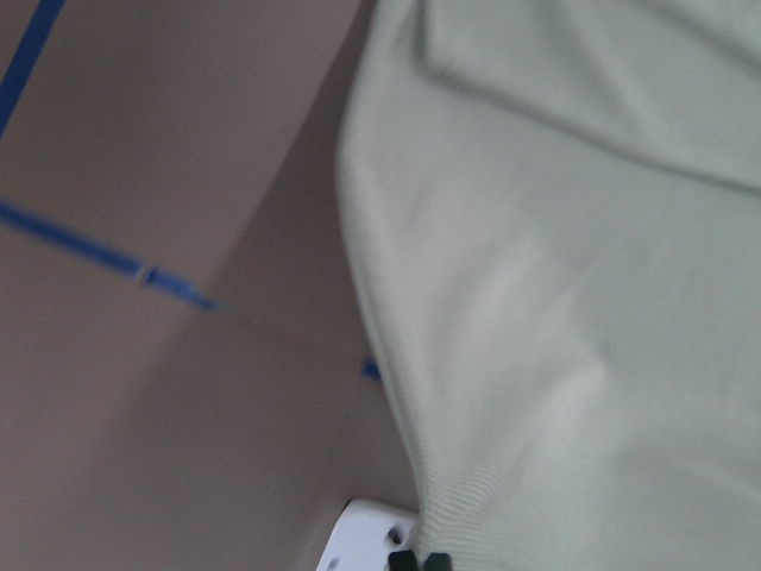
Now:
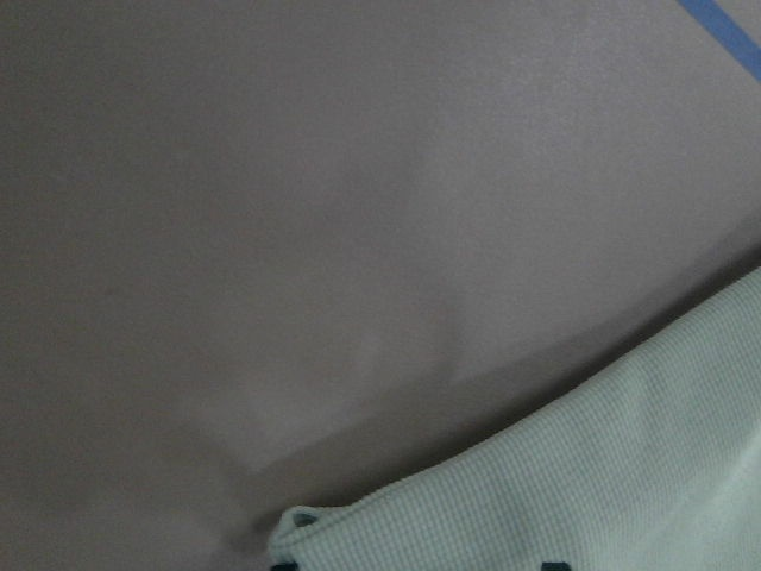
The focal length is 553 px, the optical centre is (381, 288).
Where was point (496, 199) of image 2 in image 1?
out of view
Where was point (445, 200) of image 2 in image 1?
out of view
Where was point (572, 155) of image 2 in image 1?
out of view
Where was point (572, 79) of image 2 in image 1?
out of view
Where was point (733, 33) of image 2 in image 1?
out of view
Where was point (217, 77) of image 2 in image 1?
out of view
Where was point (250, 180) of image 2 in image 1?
out of view
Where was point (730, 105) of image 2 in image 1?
out of view
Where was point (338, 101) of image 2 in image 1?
out of view
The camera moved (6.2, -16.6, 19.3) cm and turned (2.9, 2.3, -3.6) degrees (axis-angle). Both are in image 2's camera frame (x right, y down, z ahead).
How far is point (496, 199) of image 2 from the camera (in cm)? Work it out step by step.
Match in image 1: out of view, so can't triangulate
Depth by eye ≈ 17.4 cm
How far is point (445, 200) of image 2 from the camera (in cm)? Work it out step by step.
Match in image 1: out of view, so can't triangulate
Depth by eye ≈ 16.9 cm
